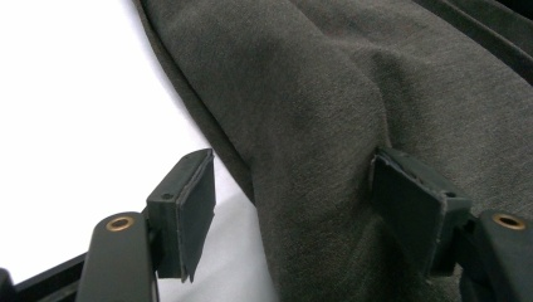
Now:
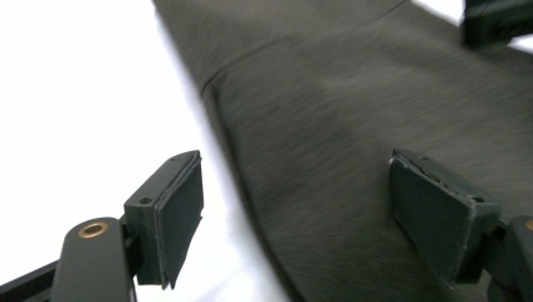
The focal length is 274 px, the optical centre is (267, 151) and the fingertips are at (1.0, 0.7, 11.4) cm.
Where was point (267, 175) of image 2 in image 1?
[201, 68]
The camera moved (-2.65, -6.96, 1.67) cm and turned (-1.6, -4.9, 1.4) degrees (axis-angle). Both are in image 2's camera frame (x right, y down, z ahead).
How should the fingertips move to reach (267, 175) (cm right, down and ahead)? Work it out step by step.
Same point in image 1: (201, 68)
Lens distortion: small
Without the rotation = (201, 68) rotated by (1.6, 4.9, -1.4) degrees = (223, 62)
Parallax in y = 62 - 175 = -113 px
Pixels from centre = 62 - 151 = -89 px
Depth = (focal length × move down - pixels from centre × move ahead) / parallax = (274 × (-6.96) - (-89) × 1.67) / (-113) = (-1907.04 - (-148.63)) / (-113) = -1758.41 / (-113) = 15.6 cm
Right of the camera = (x - centre x) × depth / focal length = (267 - 267) × 15.6 / 274 = 0.0 cm
Down from the camera = (y - centre y) × depth / focal length = (175 - 151) × 15.6 / 274 = 1.4 cm
From the fingertips = (right, down, depth) - fingertips = (0.0, 1.4, 15.6) - (1.0, 0.7, 11.4) = (-1.0, 0.7, 4.2) cm
Between the fingers? no
